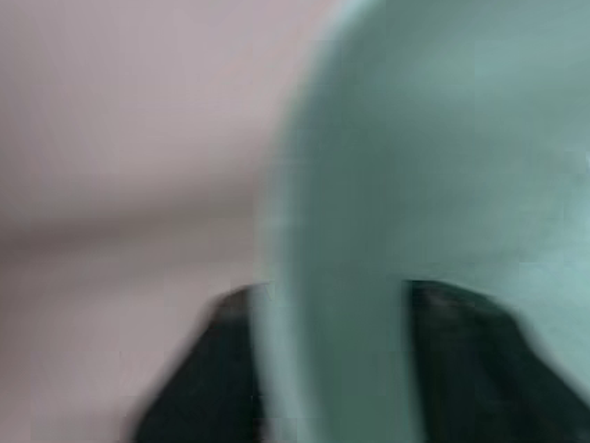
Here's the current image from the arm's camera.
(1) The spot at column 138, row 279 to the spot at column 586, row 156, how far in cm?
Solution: 10.1 centimetres.
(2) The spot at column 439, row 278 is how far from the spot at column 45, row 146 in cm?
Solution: 8.7 centimetres.
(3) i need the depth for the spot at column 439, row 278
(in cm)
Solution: 10.6 centimetres.
